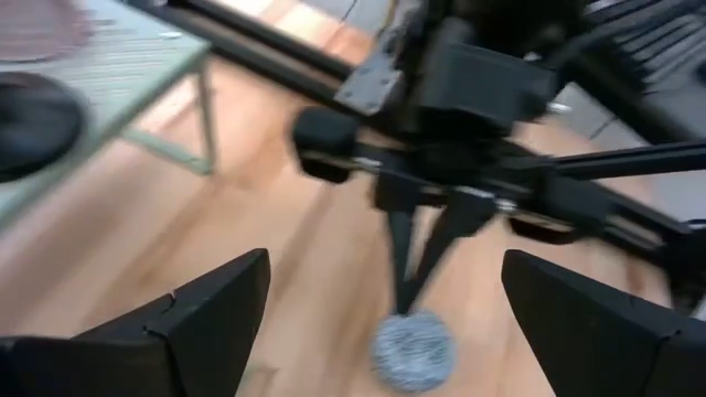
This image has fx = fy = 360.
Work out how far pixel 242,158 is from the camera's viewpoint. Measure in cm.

37.7

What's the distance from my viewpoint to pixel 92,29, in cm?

22.4

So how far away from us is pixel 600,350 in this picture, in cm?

7.0

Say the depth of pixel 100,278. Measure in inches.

11.1

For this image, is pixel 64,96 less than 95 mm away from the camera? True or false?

False.

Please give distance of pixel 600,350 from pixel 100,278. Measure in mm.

330

